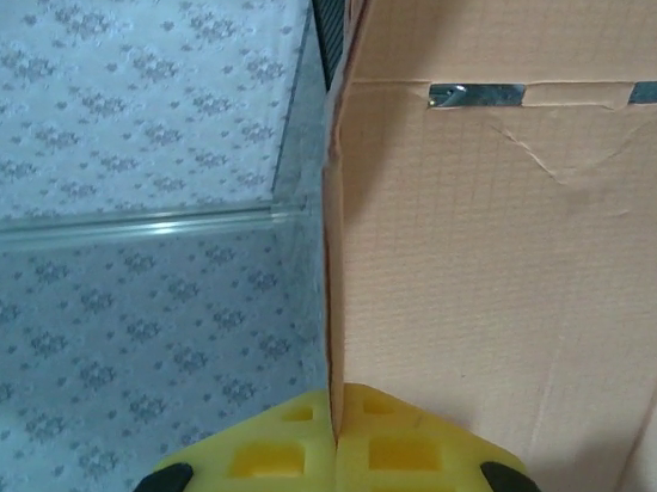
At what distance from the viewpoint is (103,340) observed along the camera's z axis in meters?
0.698

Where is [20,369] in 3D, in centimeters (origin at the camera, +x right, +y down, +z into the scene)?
(-43.3, 17.4, 65.7)

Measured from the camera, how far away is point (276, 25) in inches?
20.50

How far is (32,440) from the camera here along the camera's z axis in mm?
619

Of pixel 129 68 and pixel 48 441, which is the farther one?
pixel 48 441

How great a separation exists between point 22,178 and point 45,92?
6.84 inches

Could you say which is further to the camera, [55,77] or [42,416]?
[42,416]

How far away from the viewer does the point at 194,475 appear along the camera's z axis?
0.062 metres

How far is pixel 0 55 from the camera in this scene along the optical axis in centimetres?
48.2

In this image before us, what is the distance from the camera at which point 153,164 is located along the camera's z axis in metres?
0.686

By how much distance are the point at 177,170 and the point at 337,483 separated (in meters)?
0.704

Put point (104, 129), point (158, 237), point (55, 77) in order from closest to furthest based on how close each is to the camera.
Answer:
point (55, 77), point (104, 129), point (158, 237)

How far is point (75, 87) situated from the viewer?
1.764 feet

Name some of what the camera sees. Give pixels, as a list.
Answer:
- panel (521, 247)

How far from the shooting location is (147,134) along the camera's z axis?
629mm

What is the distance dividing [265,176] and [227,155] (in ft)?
0.275

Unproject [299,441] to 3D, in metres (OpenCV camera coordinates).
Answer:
(-0.004, 0.030, 0.072)
